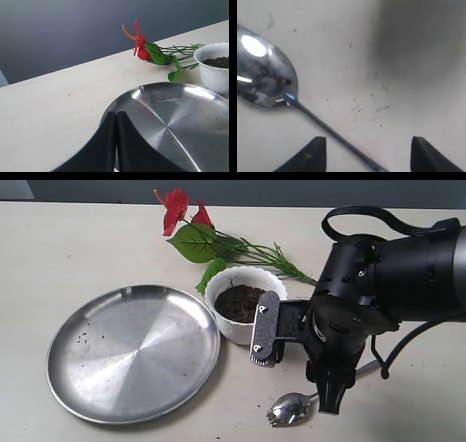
- I need to line up with the spoon located at (265, 83). How far sideways?
A) left by 6.9 cm
B) right by 6.9 cm
- A)
- What is the distance between the camera and the spoon located at (265, 83)?
A) 14.2 cm
B) 3.1 cm
C) 8.5 cm
D) 5.1 cm
- A)
